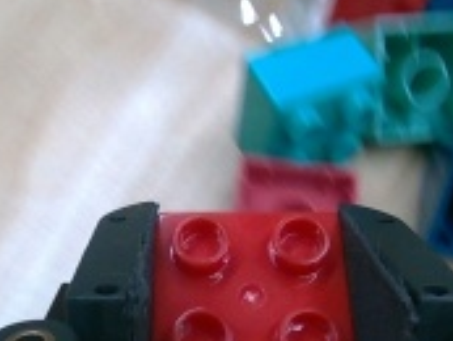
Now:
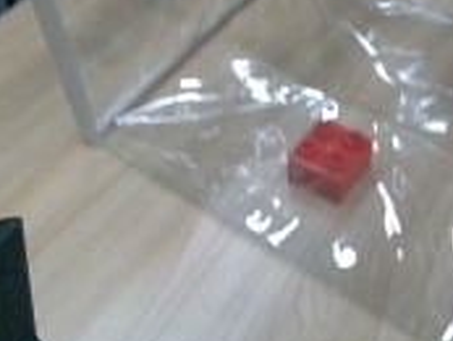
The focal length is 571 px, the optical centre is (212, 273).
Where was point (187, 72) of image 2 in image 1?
out of view
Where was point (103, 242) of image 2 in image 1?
out of view
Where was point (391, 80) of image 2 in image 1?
out of view
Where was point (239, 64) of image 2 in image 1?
out of view
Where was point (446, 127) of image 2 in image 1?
out of view
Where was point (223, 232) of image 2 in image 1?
out of view
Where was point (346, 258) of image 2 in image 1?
out of view
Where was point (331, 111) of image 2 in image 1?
out of view
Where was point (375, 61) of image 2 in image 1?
out of view
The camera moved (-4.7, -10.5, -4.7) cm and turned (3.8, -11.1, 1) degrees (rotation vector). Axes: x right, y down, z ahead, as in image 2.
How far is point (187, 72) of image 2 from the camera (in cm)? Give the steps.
Match in image 1: out of view, so can't triangulate
Depth by eye ≈ 36.2 cm
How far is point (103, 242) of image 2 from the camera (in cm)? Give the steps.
Match in image 1: out of view, so can't triangulate
Depth by eye ≈ 30.0 cm
